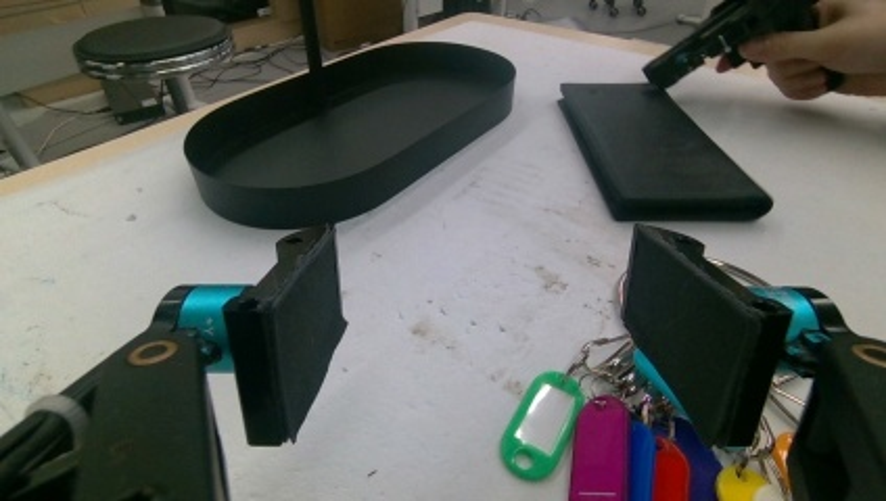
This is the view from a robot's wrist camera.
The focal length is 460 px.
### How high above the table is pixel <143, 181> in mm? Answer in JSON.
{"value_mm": 0}

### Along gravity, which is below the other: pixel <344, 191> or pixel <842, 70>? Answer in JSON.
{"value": "pixel <344, 191>"}

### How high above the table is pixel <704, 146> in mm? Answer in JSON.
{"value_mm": 15}

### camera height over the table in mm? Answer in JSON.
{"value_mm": 170}

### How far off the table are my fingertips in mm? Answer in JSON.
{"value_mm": 91}

